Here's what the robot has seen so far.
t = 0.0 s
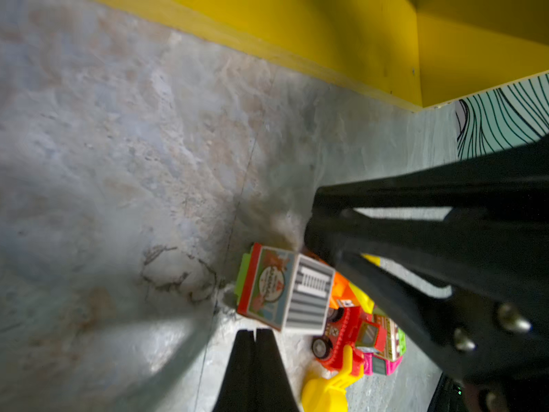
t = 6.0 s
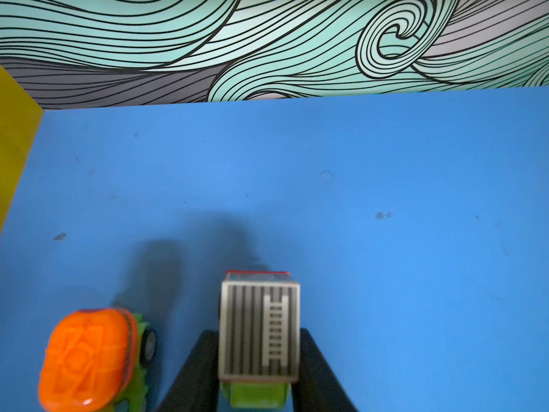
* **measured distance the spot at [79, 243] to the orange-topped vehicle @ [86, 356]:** 72 millimetres
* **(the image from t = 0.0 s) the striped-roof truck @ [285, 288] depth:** 80 millimetres
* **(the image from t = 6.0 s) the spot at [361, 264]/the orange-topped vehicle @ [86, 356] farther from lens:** The spot at [361, 264]
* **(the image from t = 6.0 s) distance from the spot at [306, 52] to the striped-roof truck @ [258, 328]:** 350 millimetres
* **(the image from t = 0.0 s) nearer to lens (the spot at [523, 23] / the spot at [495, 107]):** The spot at [523, 23]
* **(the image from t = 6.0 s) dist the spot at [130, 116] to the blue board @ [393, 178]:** 181 millimetres
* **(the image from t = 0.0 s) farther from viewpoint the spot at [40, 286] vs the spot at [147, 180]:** The spot at [147, 180]
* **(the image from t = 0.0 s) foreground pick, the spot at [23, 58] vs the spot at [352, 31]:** The spot at [23, 58]
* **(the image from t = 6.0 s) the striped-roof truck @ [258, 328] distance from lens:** 74 millimetres
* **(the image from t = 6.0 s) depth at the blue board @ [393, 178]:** 154 millimetres
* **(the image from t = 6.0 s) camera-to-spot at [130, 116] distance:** 155 millimetres
